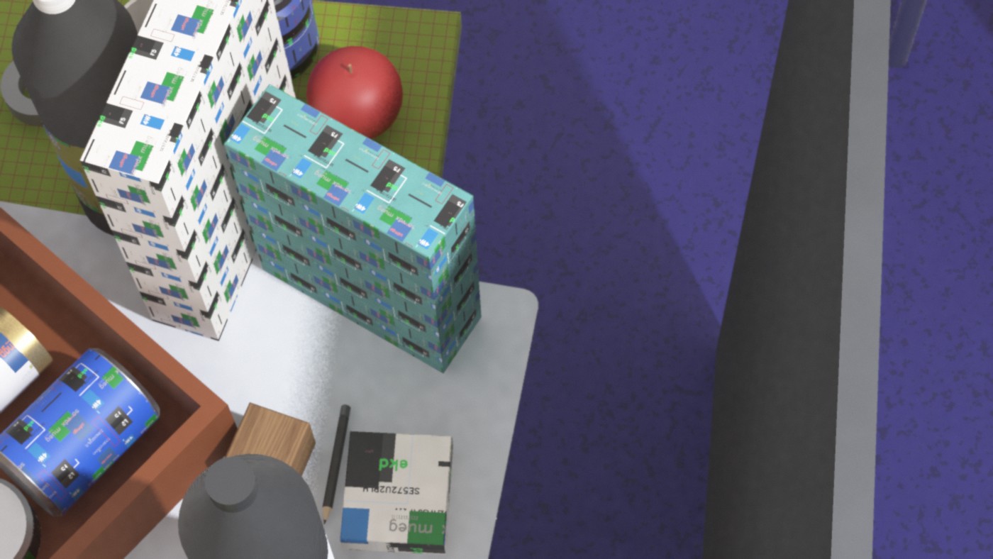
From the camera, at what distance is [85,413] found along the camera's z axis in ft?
4.909

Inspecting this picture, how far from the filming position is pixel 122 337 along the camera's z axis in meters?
1.521

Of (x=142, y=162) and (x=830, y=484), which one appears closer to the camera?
(x=830, y=484)

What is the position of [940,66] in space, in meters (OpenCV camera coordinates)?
(0.543, -0.260, 2.505)

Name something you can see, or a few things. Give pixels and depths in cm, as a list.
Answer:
- bottle (251, 513): 124.4 cm
- can (76, 430): 149.3 cm

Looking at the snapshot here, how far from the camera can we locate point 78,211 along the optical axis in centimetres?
164.9

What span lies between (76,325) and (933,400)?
1.104 m

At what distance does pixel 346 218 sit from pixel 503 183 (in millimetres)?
1050

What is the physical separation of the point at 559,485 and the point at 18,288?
846 millimetres

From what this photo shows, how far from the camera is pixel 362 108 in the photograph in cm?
161.2

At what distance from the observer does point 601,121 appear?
2.484 m

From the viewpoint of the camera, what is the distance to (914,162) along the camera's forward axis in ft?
8.046

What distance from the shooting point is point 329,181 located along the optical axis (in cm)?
141.1

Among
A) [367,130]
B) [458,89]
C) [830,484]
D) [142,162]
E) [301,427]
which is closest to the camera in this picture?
[830,484]

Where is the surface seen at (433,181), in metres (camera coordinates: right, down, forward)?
(-0.044, -0.068, 1.409)

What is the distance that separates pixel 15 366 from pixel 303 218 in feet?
0.850

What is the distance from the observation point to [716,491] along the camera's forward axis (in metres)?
2.100

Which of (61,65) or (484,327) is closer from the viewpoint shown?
(61,65)
